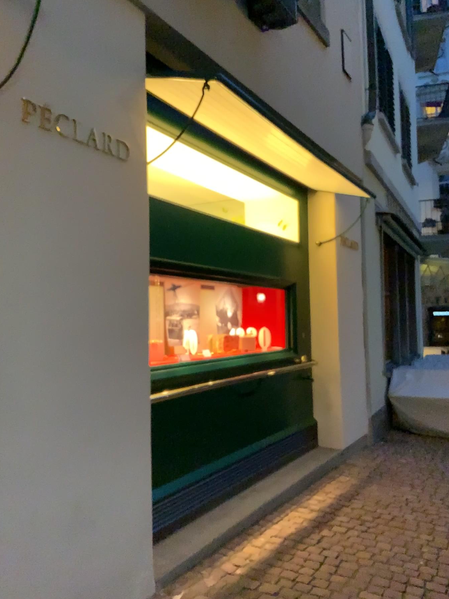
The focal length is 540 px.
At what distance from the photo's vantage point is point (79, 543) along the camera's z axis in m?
2.41

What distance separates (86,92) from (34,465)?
67.4 inches

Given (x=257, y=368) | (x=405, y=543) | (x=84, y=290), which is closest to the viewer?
(x=84, y=290)

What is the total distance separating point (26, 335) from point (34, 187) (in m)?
0.62

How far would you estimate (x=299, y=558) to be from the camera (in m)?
3.26

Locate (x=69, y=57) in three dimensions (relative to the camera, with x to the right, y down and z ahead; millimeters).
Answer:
(-713, -1112, 2443)

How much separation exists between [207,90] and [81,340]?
161 centimetres

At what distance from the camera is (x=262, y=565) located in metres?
3.15

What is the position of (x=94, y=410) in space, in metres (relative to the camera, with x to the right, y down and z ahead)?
(-0.61, 0.52, 2.52)

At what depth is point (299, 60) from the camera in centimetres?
483

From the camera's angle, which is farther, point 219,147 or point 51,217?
point 219,147

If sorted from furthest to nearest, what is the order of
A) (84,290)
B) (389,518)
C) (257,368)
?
(257,368)
(389,518)
(84,290)

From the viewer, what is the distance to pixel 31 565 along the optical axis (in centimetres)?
218

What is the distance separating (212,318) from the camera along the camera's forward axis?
484cm

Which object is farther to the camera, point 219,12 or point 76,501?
point 219,12

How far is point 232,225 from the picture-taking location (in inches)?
173

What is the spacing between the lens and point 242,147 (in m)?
4.10

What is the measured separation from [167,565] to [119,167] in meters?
2.20

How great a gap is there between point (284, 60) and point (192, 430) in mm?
3176

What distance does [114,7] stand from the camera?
2754mm

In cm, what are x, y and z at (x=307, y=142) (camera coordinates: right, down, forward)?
(60, -114, 390)

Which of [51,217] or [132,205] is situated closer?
[51,217]

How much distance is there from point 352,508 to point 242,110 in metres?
3.00
